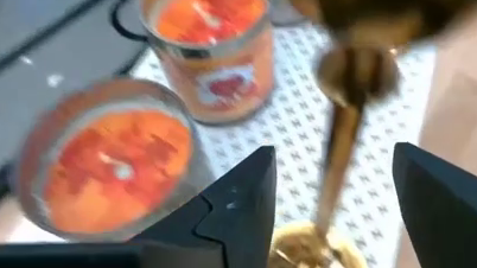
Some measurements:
gripper approach offset of the brass stemmed holder seen at (315, 266) (millimetres) = 67
Up/down (gripper camera) from the tool axis to the brass stemmed holder seen at (315, 266) = down
